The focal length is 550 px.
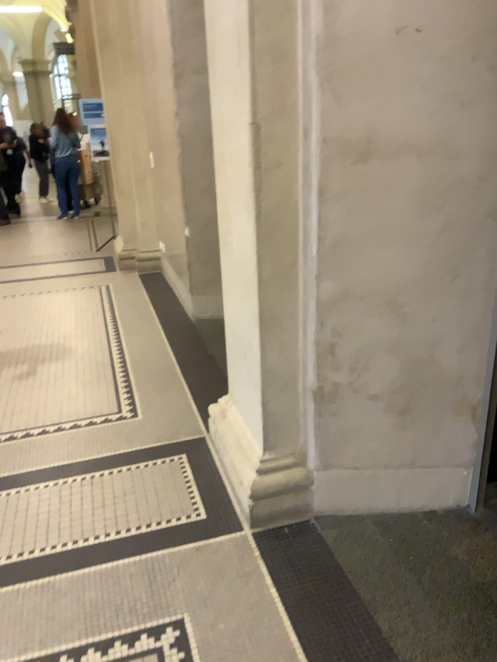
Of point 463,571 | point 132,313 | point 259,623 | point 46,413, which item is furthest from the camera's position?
point 132,313

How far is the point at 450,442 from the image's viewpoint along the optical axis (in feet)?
6.98

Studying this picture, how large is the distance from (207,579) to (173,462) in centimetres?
75

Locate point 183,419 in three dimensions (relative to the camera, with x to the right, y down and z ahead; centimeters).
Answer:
(-36, 49, 302)

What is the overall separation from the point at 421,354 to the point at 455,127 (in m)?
0.77

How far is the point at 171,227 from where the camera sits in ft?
15.6

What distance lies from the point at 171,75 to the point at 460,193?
2.83m

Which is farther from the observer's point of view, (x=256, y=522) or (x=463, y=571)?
(x=256, y=522)

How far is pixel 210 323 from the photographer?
173 inches

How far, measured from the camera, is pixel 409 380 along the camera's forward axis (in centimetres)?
203

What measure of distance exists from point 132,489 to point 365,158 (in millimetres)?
1676

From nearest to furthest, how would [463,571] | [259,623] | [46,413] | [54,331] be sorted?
[259,623], [463,571], [46,413], [54,331]

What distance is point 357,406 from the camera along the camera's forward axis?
2068 mm

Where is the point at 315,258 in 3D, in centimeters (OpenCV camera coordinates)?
(22, -24, 187)

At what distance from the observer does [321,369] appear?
6.61 ft

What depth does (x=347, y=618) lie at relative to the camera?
1.75m

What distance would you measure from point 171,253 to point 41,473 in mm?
2681

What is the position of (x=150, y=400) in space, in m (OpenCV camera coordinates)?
(-0.58, 0.42, 3.22)

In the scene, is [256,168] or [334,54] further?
[256,168]

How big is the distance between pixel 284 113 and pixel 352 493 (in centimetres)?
145

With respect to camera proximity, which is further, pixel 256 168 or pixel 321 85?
pixel 256 168

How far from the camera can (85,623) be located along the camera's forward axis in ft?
5.83

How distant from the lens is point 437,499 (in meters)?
2.22
